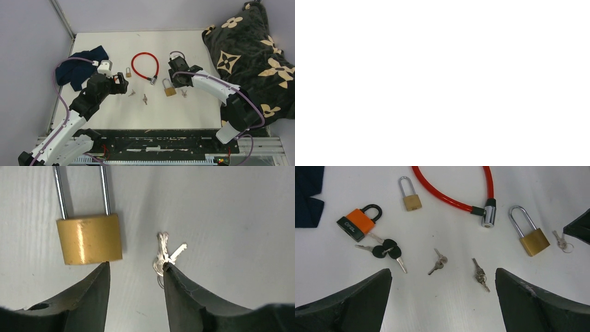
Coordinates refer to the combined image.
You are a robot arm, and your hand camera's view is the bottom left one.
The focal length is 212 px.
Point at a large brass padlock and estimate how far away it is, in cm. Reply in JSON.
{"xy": [89, 239], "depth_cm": 19.6}
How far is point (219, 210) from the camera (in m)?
0.21
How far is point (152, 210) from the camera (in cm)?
20.8
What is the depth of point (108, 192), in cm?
19.9
